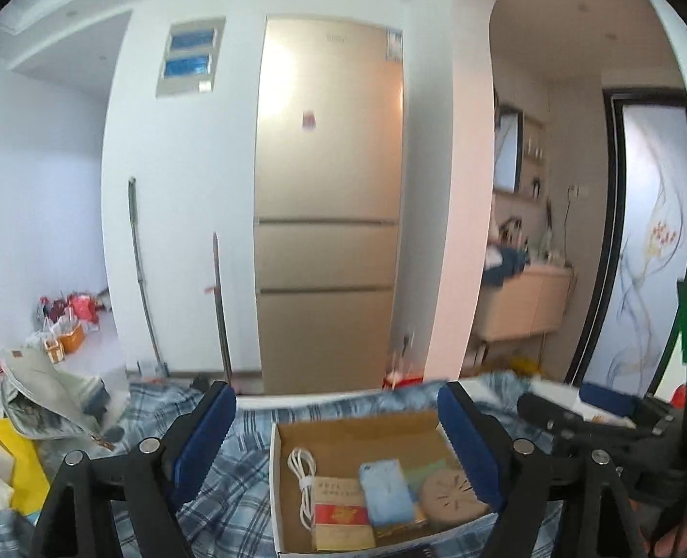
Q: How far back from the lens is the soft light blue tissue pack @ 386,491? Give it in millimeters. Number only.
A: 233
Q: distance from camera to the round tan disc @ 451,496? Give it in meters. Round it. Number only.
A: 0.24
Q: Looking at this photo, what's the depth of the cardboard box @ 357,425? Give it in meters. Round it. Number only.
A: 0.36
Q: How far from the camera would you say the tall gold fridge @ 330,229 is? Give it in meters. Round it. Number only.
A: 1.04
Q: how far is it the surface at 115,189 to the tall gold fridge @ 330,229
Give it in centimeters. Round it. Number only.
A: 124
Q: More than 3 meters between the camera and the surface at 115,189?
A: no
